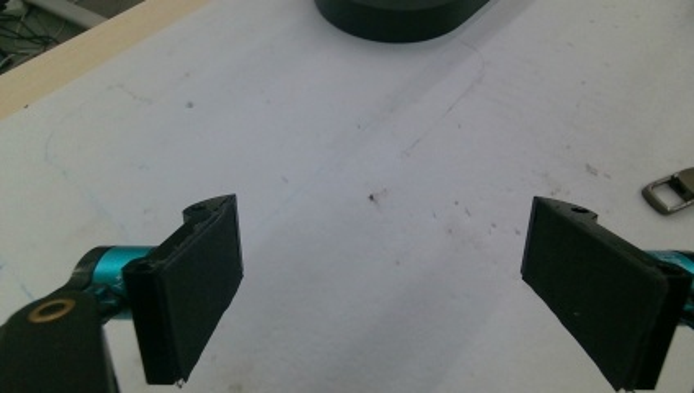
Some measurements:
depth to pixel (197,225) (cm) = 8
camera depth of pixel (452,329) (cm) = 18
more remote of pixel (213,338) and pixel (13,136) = pixel (13,136)
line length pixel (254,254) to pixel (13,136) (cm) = 20
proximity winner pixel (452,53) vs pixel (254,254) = pixel (254,254)
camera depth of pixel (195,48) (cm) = 30
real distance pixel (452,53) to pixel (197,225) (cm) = 27
